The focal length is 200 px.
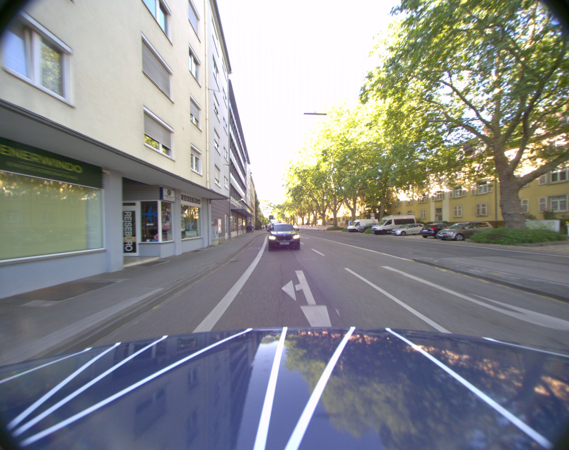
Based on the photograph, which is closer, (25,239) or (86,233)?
(25,239)

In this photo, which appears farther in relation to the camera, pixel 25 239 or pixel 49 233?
pixel 49 233

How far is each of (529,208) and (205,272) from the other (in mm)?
33790

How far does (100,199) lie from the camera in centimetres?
597

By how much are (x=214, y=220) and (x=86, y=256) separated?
363 inches

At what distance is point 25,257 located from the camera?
4.70 m

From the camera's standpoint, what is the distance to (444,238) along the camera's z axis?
17.4 meters

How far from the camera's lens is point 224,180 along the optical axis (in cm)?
1902

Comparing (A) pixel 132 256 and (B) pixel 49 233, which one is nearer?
(B) pixel 49 233

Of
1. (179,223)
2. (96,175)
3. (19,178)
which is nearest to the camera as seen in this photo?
(19,178)

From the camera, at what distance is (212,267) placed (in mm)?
7756

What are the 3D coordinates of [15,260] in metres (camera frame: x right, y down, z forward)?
(-6.16, 0.74, 4.55)

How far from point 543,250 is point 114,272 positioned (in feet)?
67.6

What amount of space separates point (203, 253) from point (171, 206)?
3.06 metres

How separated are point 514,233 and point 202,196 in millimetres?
20196

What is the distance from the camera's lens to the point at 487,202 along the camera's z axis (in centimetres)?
2646

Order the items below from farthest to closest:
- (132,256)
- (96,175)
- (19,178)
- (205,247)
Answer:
1. (205,247)
2. (132,256)
3. (96,175)
4. (19,178)

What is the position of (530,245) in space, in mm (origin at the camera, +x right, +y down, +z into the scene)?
(14901, 1136, 12159)

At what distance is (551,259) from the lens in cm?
808

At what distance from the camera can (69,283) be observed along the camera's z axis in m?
5.11

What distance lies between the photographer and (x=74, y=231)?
5775 mm

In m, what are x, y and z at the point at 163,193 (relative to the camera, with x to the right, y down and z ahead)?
(-5.26, -1.44, 8.58)

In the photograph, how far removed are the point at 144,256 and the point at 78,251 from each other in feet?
8.89
